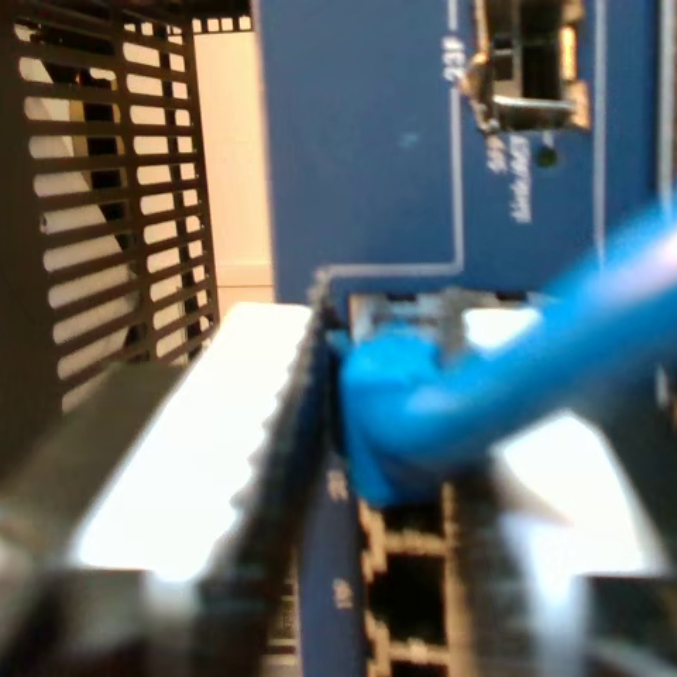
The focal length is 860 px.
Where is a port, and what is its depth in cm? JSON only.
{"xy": [523, 85], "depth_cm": 9.4}
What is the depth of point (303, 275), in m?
0.10
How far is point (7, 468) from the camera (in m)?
0.32
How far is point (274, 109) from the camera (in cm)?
9.8
